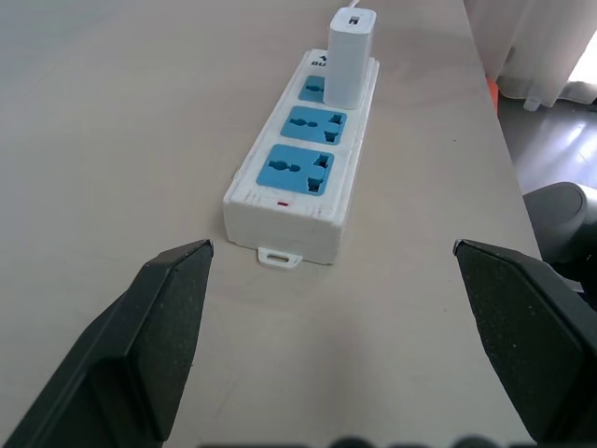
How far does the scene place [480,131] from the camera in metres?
0.268

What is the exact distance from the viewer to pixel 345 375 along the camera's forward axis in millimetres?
146

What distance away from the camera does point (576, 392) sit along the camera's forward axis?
0.060m

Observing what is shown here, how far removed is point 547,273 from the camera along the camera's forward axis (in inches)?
2.89

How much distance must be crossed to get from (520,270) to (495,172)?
18.6 cm

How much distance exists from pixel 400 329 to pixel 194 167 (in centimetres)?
15.0

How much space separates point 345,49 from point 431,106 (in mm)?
117

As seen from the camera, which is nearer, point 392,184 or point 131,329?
point 131,329

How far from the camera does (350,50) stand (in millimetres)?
201

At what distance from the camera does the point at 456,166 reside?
9.41 inches

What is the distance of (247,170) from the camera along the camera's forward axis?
0.183 m

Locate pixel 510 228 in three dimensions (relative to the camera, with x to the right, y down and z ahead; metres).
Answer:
(0.117, 0.002, 0.203)

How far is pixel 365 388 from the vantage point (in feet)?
0.469

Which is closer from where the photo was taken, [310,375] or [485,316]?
[485,316]

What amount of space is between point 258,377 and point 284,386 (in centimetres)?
1.1

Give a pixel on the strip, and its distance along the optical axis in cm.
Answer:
(300, 177), 18.1 cm

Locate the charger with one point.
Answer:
[350, 58]

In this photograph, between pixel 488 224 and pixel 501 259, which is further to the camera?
pixel 488 224

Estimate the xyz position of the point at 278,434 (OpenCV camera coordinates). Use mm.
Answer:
(-8, 75, 131)
